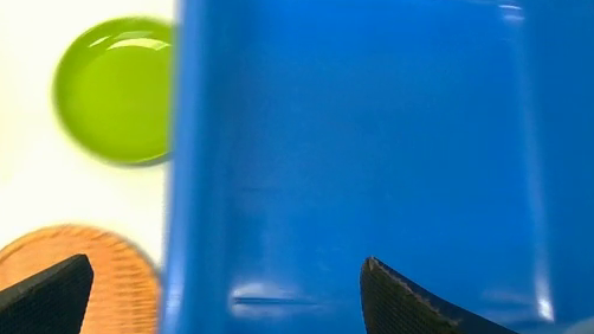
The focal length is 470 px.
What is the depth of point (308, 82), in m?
0.46
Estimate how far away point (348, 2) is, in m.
0.48
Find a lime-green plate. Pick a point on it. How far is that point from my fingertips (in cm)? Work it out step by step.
Where the fingertips would meet: at (222, 263), depth: about 14.9 cm
Lime-green plate: at (111, 89), depth: about 45.1 cm
Forward = object depth - fingertip depth = 45.1 - 14.9 = 30.2 cm
Right of the fingertips: about -12.0 cm
Down from the fingertips: about -13.5 cm
Total distance = sqrt(forward^2 + right^2 + down^2) = sqrt(30.2^2 + (-12.0)^2 + (-13.5)^2) = 35.2 cm
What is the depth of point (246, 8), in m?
0.47
